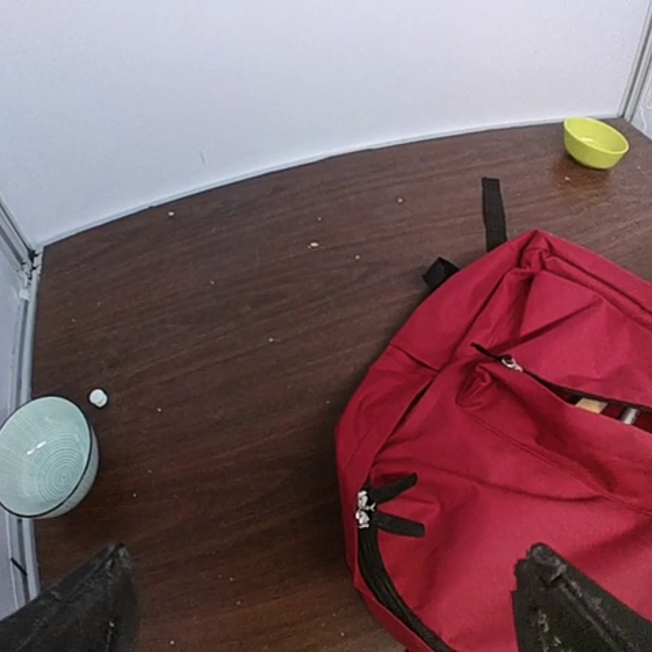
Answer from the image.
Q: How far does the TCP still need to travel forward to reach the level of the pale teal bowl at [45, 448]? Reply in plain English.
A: Something like 222 mm.
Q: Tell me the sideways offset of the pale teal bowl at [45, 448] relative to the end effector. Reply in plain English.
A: Maybe 258 mm to the left.
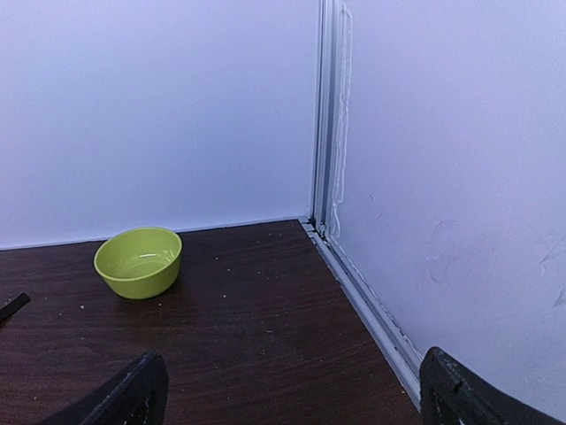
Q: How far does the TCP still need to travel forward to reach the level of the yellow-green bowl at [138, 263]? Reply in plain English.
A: Something like 244 mm.
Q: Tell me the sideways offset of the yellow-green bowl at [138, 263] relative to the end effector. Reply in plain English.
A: Maybe 203 mm to the left.
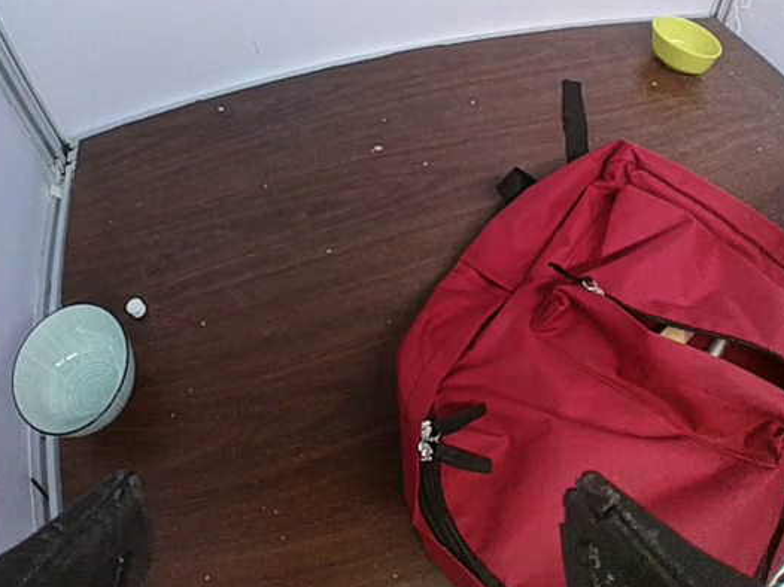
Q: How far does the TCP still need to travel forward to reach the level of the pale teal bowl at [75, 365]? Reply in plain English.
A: Something like 233 mm.
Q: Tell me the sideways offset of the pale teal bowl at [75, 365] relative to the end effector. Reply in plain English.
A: Maybe 237 mm to the left.
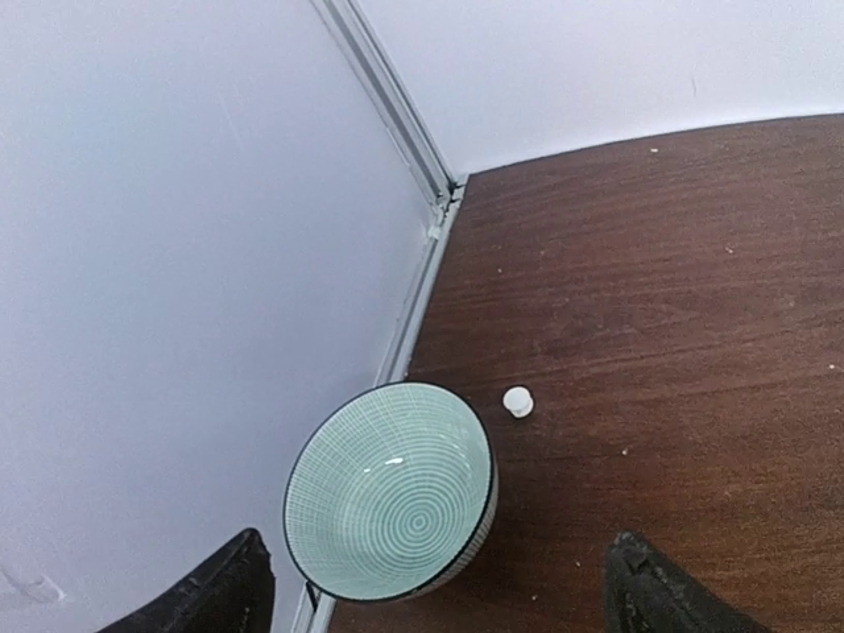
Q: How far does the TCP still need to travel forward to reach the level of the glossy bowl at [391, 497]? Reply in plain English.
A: Something like 107 mm.
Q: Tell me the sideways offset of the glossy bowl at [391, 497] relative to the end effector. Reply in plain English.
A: Maybe 25 mm to the left.
